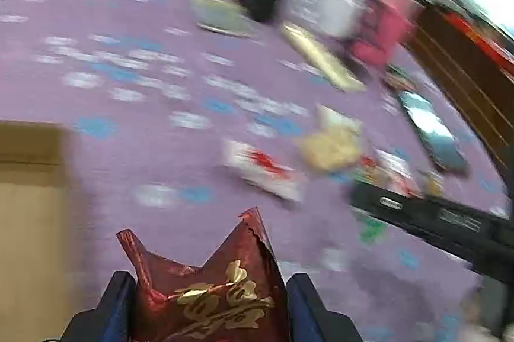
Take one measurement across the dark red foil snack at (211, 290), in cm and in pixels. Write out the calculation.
Actual size ≈ 4.8 cm
Endpoints: (134, 302), (282, 280)
Size in the image = √((282 − 134)² + (302 − 280)²) = 150 px
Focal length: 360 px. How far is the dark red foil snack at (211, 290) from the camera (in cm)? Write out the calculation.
Distance from the camera = focal length × actual size ÷ size in the image = 360 × 4.8 ÷ 150 = 11.5 cm
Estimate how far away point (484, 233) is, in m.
0.154
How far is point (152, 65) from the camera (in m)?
0.381
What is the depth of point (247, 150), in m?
0.303
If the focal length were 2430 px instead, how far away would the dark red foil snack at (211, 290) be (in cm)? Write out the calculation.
Distance from the camera = focal length × actual size ÷ size in the image = 2430 × 4.8 ÷ 150 = 77.8 cm
